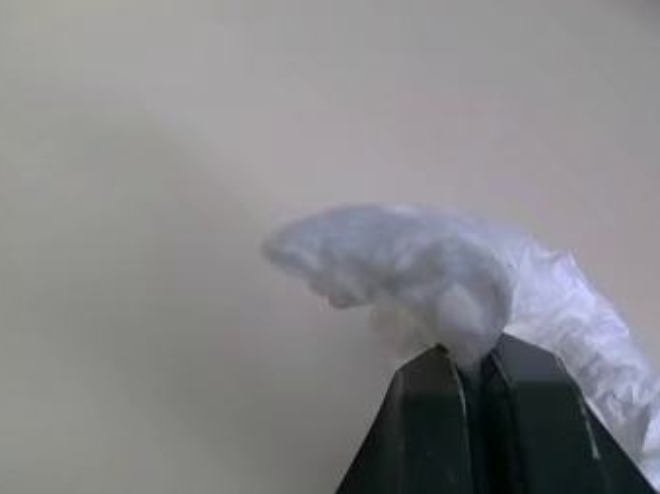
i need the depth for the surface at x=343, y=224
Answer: That's 103 millimeters.
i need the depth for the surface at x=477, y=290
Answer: That's 93 millimeters.
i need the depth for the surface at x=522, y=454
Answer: That's 65 millimeters.
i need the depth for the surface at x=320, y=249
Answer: That's 101 millimeters.
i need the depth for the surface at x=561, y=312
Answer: That's 103 millimeters.
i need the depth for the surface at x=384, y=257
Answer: That's 97 millimeters.
